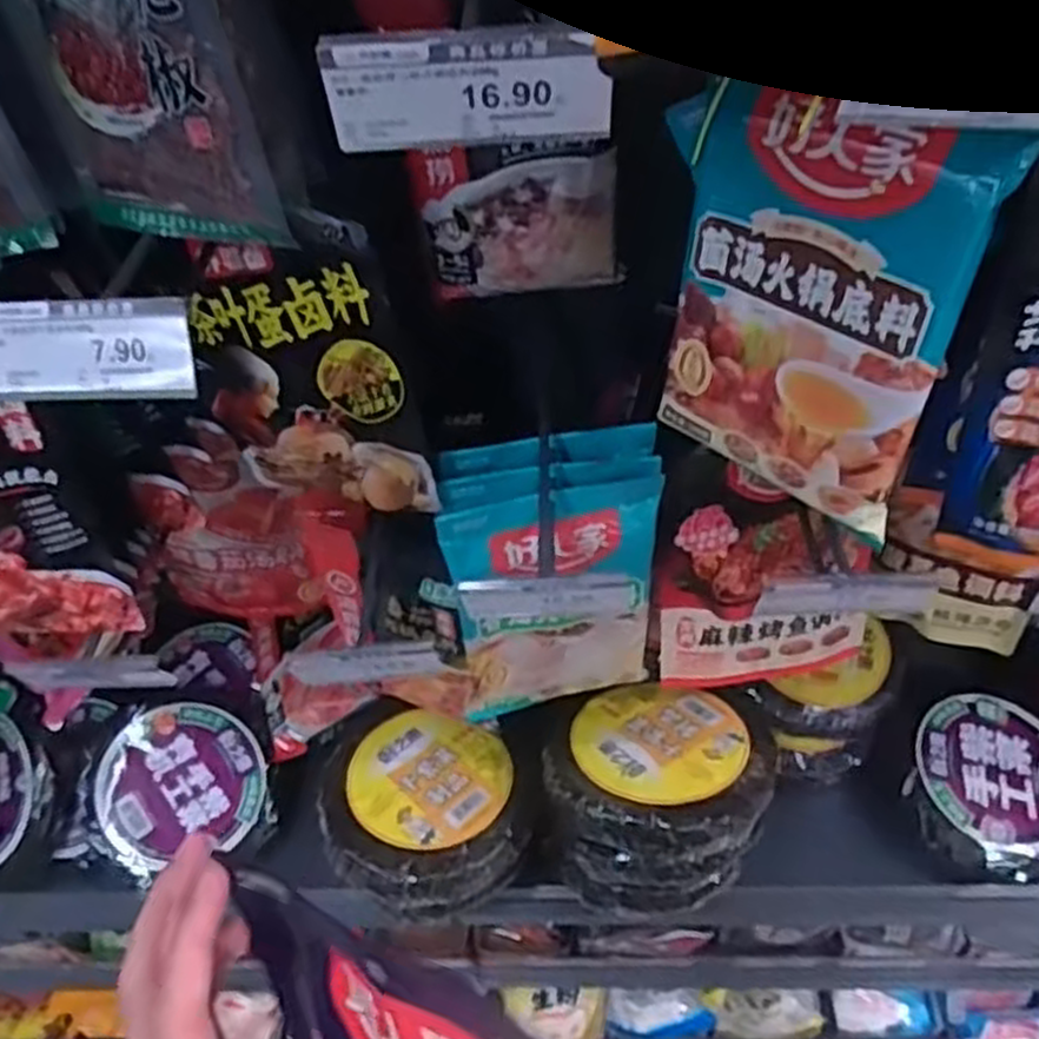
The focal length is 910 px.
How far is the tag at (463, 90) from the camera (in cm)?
32.3
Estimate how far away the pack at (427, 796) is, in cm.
87.6
